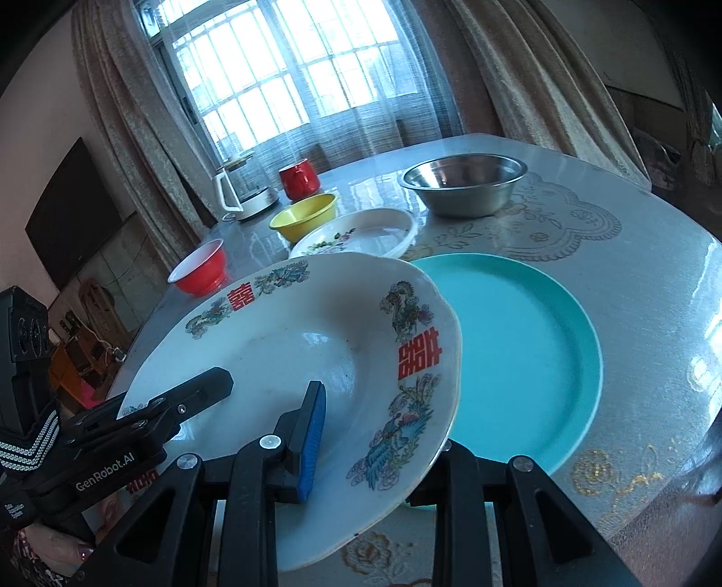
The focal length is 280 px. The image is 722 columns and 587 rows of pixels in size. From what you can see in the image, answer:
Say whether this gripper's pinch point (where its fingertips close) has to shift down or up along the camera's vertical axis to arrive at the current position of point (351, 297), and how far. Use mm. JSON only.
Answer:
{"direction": "up", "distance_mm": 46}

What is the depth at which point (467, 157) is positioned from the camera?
1.062 feet

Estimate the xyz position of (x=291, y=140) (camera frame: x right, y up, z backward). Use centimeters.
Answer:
(-25.5, 70.4, -94.3)

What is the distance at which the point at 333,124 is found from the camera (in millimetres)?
901

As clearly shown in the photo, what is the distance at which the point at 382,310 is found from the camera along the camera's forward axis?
13.8 cm

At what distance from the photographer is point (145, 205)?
0.893m

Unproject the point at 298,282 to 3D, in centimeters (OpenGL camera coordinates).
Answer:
(-3.8, 2.1, -18.2)

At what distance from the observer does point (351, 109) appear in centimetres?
84.5

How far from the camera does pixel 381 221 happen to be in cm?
32.8

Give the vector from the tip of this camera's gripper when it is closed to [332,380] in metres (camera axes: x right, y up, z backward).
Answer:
(-0.012, 0.003, -0.008)

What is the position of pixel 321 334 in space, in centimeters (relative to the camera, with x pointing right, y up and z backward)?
(-1.9, -1.2, -16.3)

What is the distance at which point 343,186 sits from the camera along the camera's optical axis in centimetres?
58.1

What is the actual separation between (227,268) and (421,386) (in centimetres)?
43.6

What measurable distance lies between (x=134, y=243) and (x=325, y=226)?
1389 millimetres

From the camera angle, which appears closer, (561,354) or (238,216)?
(561,354)

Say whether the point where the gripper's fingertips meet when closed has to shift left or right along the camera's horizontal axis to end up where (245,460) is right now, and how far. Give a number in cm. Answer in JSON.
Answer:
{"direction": "left", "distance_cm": 3.2}

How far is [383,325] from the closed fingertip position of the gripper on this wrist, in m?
0.034

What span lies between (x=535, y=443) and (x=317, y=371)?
0.406ft

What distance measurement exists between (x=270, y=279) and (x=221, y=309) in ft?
0.139

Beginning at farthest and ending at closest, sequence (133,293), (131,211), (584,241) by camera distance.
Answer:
(133,293)
(131,211)
(584,241)

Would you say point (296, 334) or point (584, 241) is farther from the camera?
point (584, 241)

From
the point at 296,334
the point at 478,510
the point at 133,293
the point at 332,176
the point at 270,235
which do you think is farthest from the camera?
the point at 133,293

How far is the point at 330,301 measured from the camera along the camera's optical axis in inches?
6.61

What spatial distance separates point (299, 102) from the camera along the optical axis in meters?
0.933

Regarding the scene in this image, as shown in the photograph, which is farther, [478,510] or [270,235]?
[270,235]

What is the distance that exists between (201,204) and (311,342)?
1068 mm

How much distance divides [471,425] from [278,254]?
351 mm
